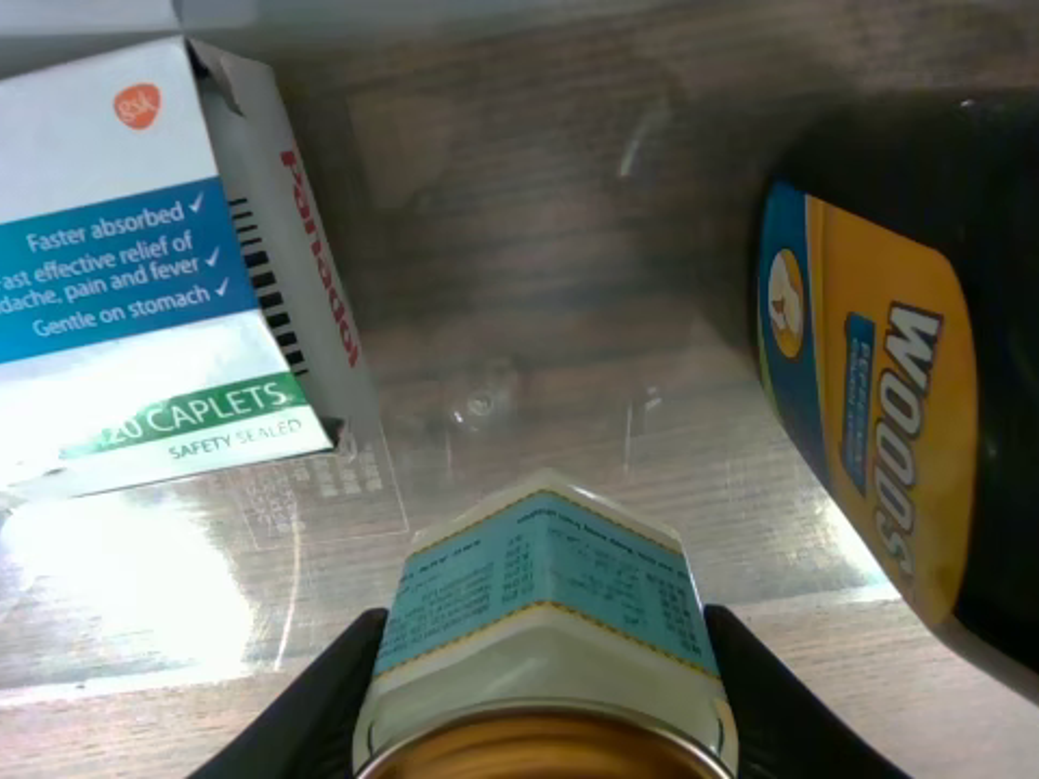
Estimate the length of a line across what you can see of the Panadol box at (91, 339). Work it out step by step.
Real size ≈ 4.9 cm
Edge pixels: (42, 71), (119, 486)
Apparent size = sqrt((119 - 42)^2 + (486 - 71)^2) = 422 px
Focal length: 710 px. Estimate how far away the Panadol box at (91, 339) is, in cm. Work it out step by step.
Depth = focal length * real size / apparent size = 710 * 4.9 / 422 = 8.2 cm
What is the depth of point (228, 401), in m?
0.09
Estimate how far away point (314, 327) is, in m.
0.09
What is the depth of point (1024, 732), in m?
0.16
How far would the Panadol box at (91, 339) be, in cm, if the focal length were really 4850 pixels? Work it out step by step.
Depth = focal length * real size / apparent size = 4850 * 4.9 / 422 = 56.3 cm
